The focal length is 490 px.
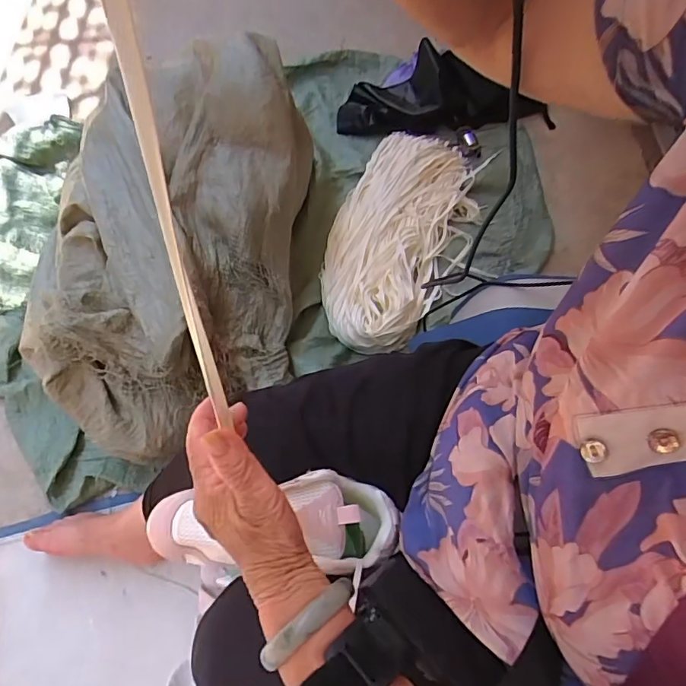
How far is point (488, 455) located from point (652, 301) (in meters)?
0.184

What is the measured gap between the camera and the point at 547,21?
259mm

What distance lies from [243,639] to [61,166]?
1103mm

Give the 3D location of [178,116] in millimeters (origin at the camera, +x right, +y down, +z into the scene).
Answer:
(-278, -382, 828)

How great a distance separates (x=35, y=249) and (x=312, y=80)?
0.742 meters

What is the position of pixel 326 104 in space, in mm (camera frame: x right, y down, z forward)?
(-41, -594, 1223)

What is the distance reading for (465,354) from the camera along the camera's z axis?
0.529 m

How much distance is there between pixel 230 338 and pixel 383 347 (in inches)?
10.52

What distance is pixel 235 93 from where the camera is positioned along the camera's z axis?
31.41 inches

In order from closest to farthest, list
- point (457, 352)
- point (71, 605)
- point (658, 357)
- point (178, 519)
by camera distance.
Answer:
point (658, 357) → point (178, 519) → point (457, 352) → point (71, 605)

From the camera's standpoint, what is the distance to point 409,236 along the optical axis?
96.7cm

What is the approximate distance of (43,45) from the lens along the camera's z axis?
1354mm

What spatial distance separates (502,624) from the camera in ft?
1.149

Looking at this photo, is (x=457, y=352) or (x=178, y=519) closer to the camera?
(x=178, y=519)

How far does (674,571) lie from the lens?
22.0cm

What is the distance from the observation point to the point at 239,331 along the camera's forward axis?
2.690 ft

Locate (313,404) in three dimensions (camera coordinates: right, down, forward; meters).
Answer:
(-0.030, 0.064, 0.510)

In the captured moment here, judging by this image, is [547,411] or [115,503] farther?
[115,503]

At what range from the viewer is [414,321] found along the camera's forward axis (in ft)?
2.877

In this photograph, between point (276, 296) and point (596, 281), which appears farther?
point (276, 296)

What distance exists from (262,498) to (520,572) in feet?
0.620

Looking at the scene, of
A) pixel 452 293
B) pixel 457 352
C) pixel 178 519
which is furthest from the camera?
pixel 452 293

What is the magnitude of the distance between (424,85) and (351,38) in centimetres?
34.1
